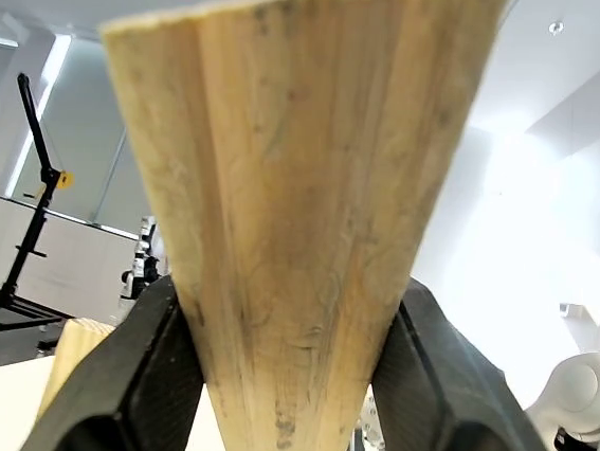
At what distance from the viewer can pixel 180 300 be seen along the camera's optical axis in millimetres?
64

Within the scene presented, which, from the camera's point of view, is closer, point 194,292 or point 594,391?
point 194,292

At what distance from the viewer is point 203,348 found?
69 millimetres

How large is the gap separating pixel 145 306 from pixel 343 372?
46mm

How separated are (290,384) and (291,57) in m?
0.065

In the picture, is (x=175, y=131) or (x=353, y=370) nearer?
(x=175, y=131)

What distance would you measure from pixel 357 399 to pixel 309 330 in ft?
0.097

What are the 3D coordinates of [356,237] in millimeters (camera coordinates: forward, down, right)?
(55, 2, 10)

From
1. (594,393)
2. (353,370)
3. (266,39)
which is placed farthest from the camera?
(594,393)

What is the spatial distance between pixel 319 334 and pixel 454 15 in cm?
5.5

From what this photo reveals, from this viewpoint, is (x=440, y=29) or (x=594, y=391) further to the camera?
(x=594, y=391)

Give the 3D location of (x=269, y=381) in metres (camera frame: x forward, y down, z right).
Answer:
(0.071, 0.036, -0.007)

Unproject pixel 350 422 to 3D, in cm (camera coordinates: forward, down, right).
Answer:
(8.5, 5.4, 1.4)

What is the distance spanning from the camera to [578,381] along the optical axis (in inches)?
10.32

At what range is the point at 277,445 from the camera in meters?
0.086

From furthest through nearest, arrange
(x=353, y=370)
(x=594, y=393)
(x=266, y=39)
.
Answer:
(x=594, y=393), (x=353, y=370), (x=266, y=39)

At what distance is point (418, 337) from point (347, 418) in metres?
0.041

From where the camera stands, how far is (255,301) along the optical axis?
60 millimetres

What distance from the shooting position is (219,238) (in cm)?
5.5

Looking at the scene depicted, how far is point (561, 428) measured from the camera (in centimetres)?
27.3

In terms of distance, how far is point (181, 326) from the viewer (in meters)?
0.066

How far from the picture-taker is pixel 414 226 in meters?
0.055

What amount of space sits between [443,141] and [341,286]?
0.029 meters
